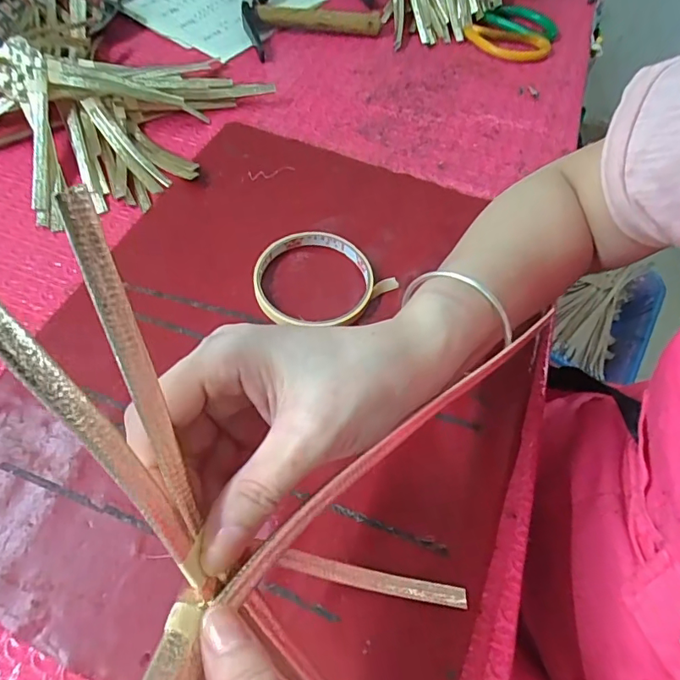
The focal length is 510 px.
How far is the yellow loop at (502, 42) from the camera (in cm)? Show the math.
Edges: (465, 36), (551, 50)
Real span ~ 9.7 cm
Span in the image = sqrt((551 - 465)**2 + (50 - 36)**2) = 87 px
Depth = focal length * real span / span in the image = 510 * 9.7 / 87 = 56.9 cm
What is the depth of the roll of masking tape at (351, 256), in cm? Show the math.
Edges: (253, 282), (399, 282)
Real span ~ 10.3 cm
Span in the image = 399 - 253 = 146 px
Depth = focal length * real span / span in the image = 510 * 10.3 / 146 = 36.0 cm
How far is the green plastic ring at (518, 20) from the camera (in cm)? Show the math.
Edges: (484, 13), (558, 32)
Real span ~ 8.7 cm
Span in the image = sqrt((558 - 484)**2 + (32 - 13)**2) = 76 px
Depth = focal length * real span / span in the image = 510 * 8.7 / 76 = 58.4 cm
